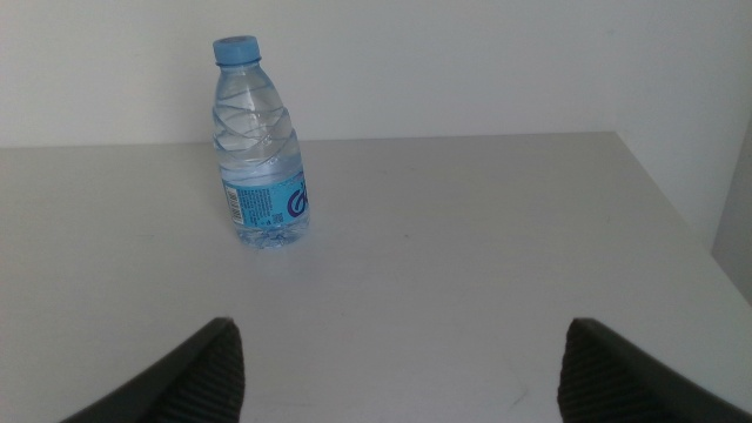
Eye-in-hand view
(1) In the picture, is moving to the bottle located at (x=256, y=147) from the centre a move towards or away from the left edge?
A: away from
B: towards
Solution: B
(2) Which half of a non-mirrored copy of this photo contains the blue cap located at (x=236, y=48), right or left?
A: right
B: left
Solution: B
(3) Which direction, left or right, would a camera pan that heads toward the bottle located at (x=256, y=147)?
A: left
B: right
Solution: A
